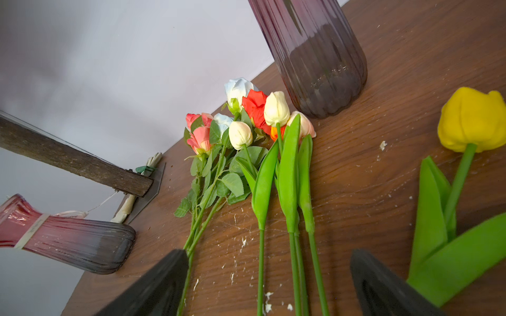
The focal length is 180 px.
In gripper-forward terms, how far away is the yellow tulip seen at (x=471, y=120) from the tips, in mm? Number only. 60
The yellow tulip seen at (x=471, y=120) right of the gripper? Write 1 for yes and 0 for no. 1
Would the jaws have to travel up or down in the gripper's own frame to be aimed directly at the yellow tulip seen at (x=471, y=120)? up
